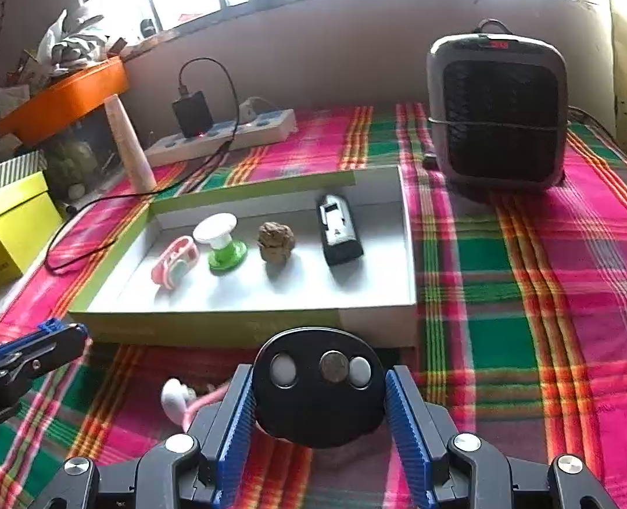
The depth of the surface at (35, 335) is sixteen centimetres.
The range from the camera to the surface at (597, 297) is seventeen centimetres.
Measured in 3D, the distance from the surface at (583, 328) to the surface at (99, 118) is seventy-four centimetres.
By my estimate, the surface at (159, 323) is twenty-one centimetres from the camera.
In camera coordinates, the surface at (99, 118) has a depth of fifty-five centimetres.
A straight line from the surface at (35, 335) to the surface at (159, 323) would be eight centimetres long.
Going straight from the surface at (350, 21) to the surface at (495, 368) covers fifty-six centimetres.
